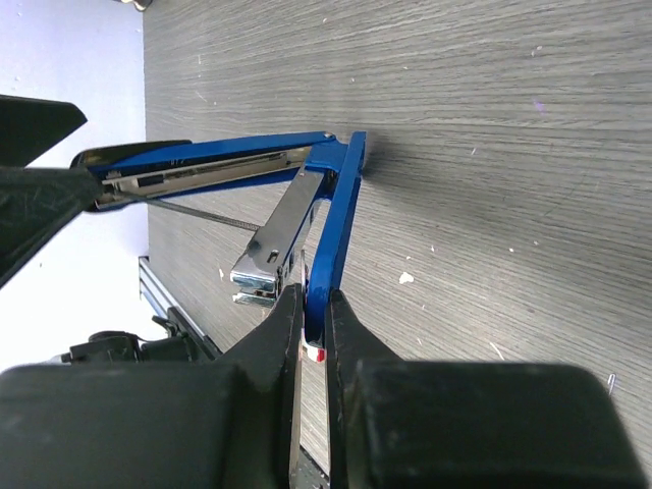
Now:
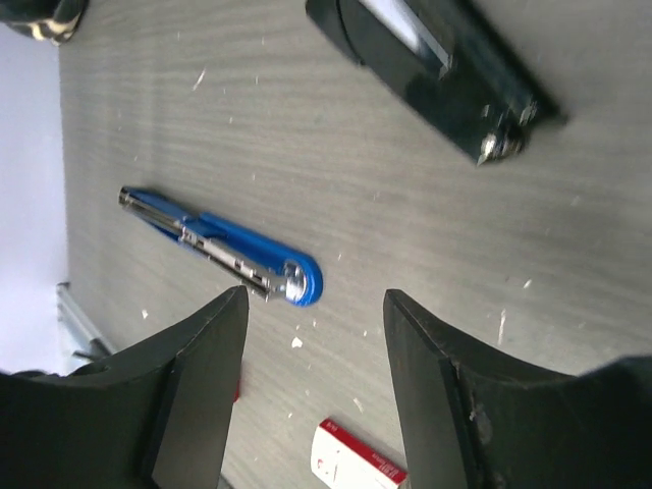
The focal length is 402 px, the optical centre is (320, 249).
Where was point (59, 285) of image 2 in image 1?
[140, 258]
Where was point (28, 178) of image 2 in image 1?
hidden
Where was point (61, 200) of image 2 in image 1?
hidden
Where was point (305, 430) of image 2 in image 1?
hidden
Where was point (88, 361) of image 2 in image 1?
[165, 326]
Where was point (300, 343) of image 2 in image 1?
[410, 278]
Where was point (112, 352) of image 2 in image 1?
[189, 323]
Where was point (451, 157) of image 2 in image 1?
out of view
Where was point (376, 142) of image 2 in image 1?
out of view
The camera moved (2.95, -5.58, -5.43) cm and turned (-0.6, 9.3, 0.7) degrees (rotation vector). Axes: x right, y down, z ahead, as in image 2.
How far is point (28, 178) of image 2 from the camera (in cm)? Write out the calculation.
Same point in image 1: hidden, so can't triangulate
Estimated depth ≈ 67.9 cm
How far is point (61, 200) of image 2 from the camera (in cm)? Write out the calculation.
Same point in image 1: hidden, so can't triangulate
Estimated depth ≈ 72.4 cm
